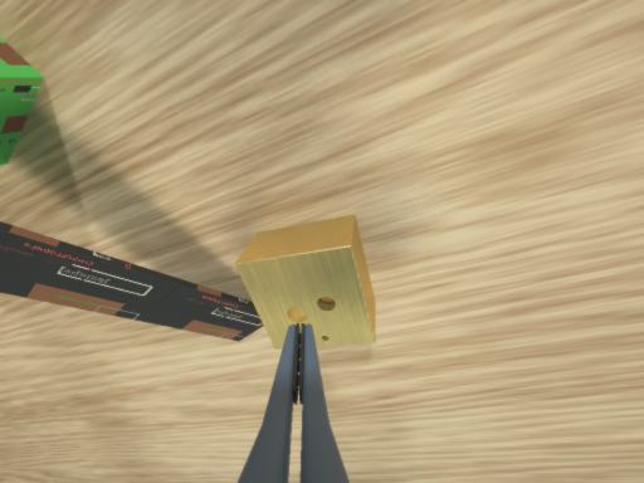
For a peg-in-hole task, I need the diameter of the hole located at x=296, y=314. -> Around 0.012 metres
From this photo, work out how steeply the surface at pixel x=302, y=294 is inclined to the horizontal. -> Around 0°
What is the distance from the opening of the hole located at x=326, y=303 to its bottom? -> Around 0.007 metres
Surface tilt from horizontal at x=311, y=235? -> Around 90°
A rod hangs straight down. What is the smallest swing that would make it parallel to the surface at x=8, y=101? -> Around 0°
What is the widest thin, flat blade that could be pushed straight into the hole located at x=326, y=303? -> Around 0.010 metres
